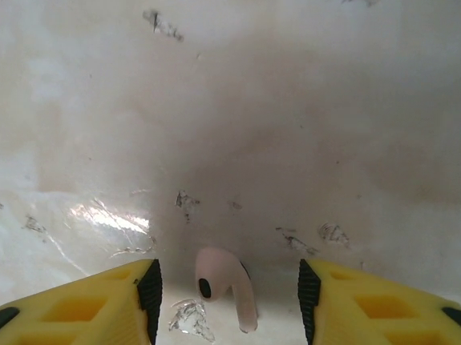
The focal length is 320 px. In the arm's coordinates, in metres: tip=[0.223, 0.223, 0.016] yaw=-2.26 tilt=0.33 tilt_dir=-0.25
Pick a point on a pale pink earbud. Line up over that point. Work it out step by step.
Pale pink earbud: at (225, 281)
Where the gripper would land: (234, 262)
Offset right in the image ≈ -0.003 m
Offset up in the image ≈ -0.006 m
Image right, in the arm's axes = (cos(yaw), sin(yaw)) = (cos(-2.26), sin(-2.26)) = (-0.636, -0.772)
Image up, in the arm's axes = (-sin(yaw), cos(yaw)) = (0.772, -0.636)
Move = offset right × image right + offset up × image up = -0.003 × (-0.636, -0.772) + (-0.006) × (0.772, -0.636) = (-0.003, 0.006) m
New position = tip + move = (0.223, 0.223) + (-0.003, 0.006) = (0.220, 0.229) m
Distance to move = √((-0.003)² + 0.006²) = 0.007 m
Lined up before the move (within 0.02 m)? 0.007 < 0.02, so yes
